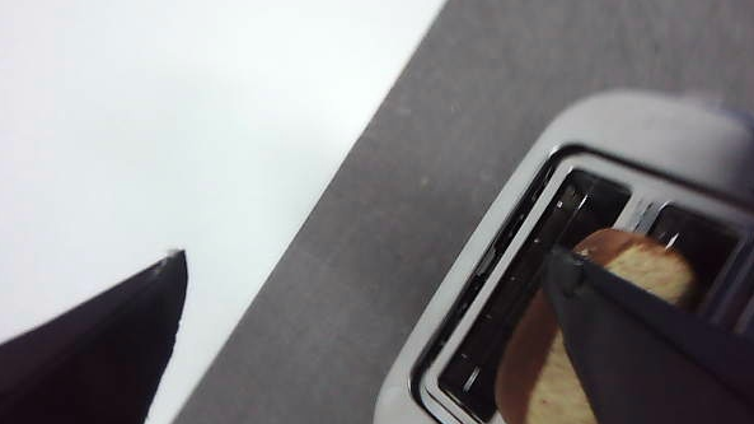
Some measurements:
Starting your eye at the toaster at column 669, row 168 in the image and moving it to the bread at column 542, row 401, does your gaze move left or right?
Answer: Left
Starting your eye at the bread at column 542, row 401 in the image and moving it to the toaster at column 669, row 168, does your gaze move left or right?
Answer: Right
